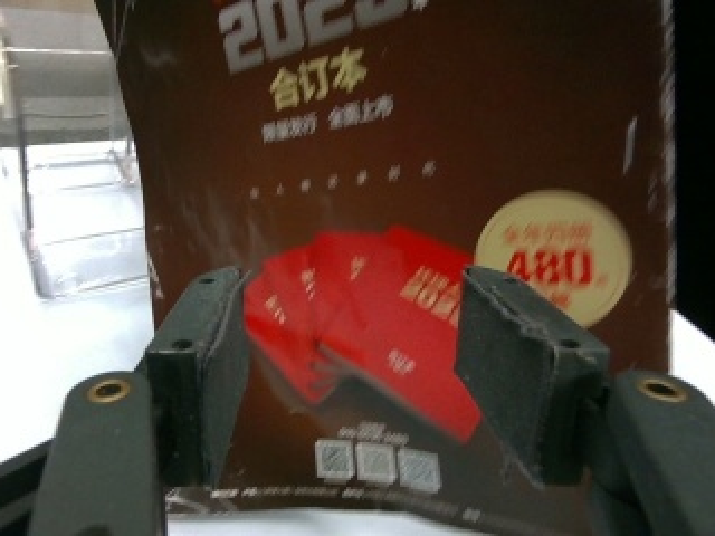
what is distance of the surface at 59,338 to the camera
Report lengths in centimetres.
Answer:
25.4 cm.
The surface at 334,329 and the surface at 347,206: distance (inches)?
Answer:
1.9 in.
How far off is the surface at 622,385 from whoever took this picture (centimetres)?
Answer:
7.0 cm.
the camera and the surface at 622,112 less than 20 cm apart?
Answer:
Yes.
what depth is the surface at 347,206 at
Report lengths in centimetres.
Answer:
18.1 cm.
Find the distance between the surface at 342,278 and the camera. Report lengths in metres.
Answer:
0.188 m.
